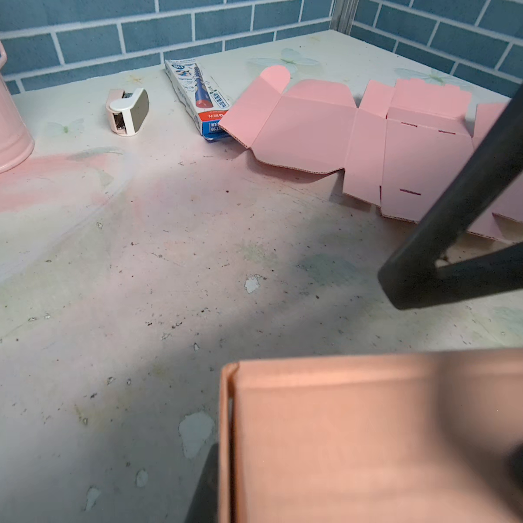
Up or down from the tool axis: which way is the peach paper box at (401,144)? up
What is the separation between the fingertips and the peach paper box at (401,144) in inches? 15.0
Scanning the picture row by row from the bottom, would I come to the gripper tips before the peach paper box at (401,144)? yes
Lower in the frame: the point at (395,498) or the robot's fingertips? the point at (395,498)
